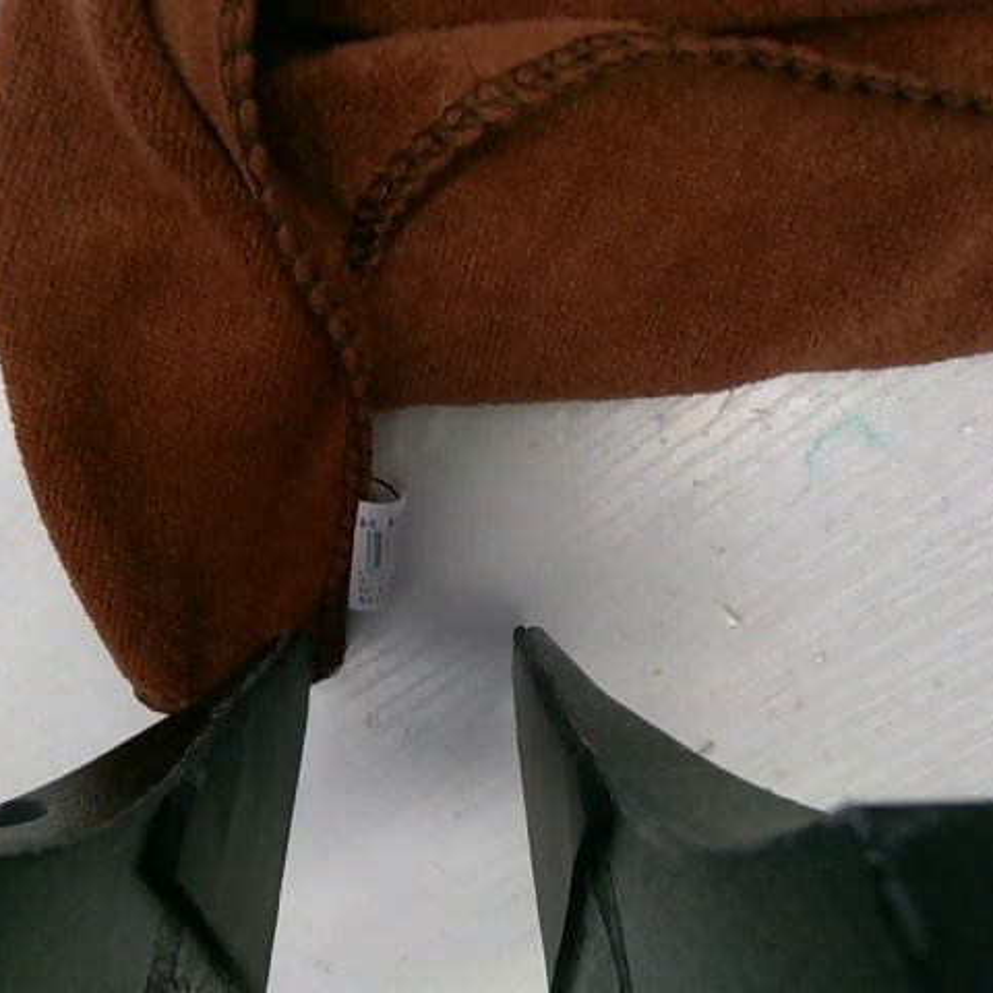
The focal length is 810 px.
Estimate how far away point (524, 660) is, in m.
0.122
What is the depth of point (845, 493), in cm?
14.2
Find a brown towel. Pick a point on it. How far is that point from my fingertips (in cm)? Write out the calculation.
Where the fingertips would meet: at (413, 636), depth ≈ 14.8 cm
Brown towel: at (249, 228), depth ≈ 10.5 cm
Ahead = object depth − fingertip depth = 10.5 − 14.8 = -4.3 cm
Right of the fingertips ≈ -1.9 cm
Down from the fingertips ≈ -6.0 cm
Straight-line distance = √(ahead² + right² + down²) = √((-4.3)² + (-1.9)² + (-6.0)²) = 7.6 cm
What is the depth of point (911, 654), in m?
0.151
